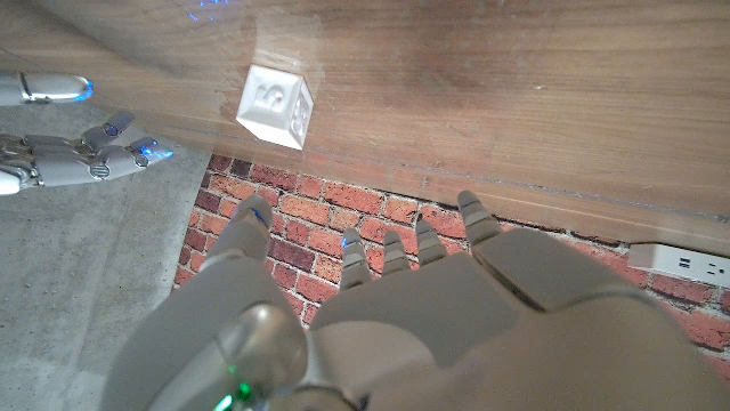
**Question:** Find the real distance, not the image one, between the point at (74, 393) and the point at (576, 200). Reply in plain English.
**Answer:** The distance separating the point at (74, 393) and the point at (576, 200) is roughly 1386 mm.

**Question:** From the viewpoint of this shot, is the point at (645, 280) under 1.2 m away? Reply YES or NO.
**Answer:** YES

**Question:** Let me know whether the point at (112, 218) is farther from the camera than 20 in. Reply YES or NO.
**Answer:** YES

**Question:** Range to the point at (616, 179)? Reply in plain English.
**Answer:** The z-distance from the camera to the point at (616, 179) is 273 mm.

